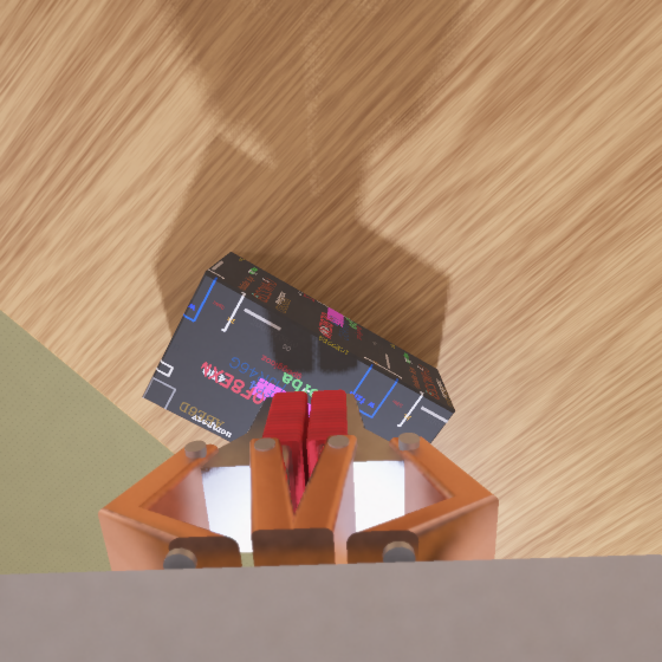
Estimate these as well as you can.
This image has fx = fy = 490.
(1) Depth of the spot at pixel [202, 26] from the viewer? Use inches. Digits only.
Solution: 6.0
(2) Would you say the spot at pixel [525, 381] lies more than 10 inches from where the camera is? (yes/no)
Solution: No.
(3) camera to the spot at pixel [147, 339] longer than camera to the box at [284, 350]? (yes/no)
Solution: Yes.
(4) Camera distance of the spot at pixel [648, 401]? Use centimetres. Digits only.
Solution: 19.0
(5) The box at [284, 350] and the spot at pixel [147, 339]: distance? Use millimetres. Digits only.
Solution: 68
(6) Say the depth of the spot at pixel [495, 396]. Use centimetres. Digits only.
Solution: 19.2
